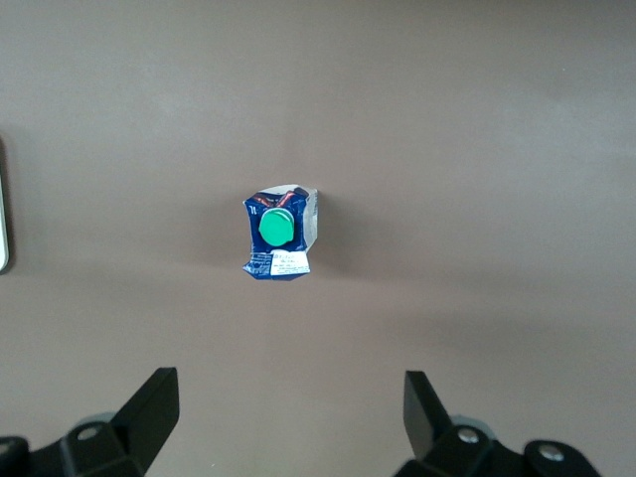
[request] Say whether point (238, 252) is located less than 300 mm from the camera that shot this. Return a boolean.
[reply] False
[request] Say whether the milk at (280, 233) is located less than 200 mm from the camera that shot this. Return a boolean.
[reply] False
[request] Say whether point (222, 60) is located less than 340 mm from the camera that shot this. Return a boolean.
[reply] False
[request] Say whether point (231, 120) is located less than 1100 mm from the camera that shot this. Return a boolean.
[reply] True
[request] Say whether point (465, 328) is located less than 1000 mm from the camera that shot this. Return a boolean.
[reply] True
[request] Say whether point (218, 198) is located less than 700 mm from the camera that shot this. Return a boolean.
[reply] True
